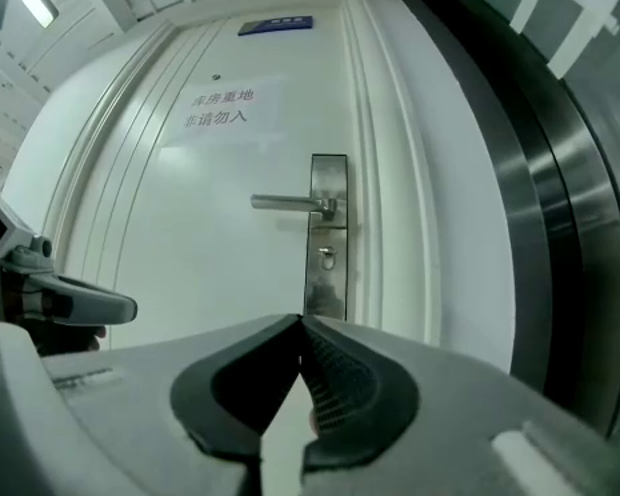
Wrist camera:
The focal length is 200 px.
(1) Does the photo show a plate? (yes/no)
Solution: Yes
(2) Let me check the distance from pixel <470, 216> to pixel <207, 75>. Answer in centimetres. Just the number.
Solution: 77
